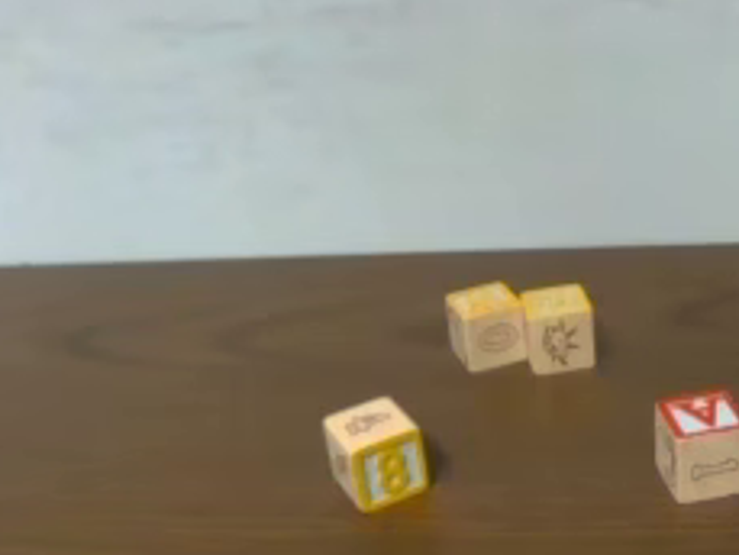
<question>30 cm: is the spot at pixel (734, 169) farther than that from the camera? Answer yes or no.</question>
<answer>yes</answer>
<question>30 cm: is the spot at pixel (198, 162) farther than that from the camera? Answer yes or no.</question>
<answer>yes</answer>
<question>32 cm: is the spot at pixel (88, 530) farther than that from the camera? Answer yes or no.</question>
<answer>yes</answer>
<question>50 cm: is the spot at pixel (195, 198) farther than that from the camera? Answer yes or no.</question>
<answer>yes</answer>
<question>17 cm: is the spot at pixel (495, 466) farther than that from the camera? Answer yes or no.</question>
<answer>yes</answer>
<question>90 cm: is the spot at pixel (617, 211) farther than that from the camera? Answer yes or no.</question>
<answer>no</answer>
